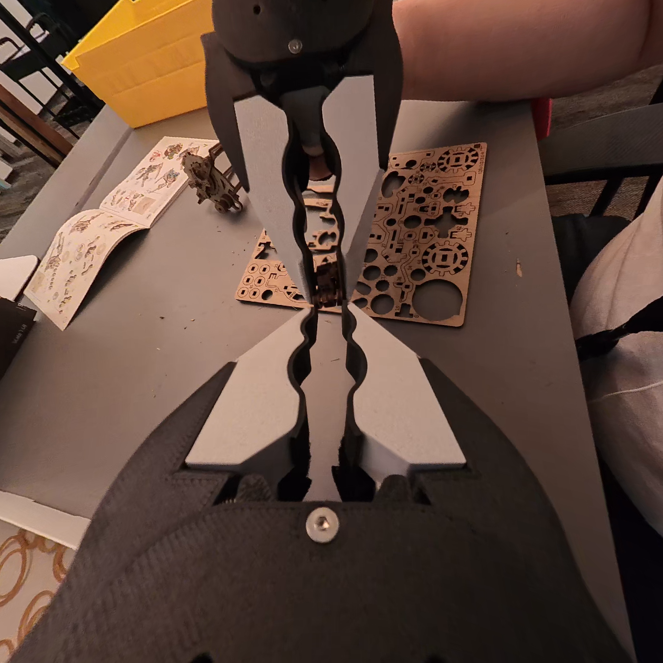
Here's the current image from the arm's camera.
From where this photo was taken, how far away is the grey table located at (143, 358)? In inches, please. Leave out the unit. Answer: 9.9
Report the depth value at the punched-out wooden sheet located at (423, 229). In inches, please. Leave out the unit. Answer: 8.3
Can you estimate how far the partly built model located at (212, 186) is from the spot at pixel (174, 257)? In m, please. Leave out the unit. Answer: 0.085
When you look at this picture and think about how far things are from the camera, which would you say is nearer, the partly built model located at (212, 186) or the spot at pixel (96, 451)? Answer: spot at pixel (96, 451)
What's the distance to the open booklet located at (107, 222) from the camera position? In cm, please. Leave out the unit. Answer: 35.2
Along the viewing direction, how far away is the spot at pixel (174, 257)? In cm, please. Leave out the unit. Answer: 30.0
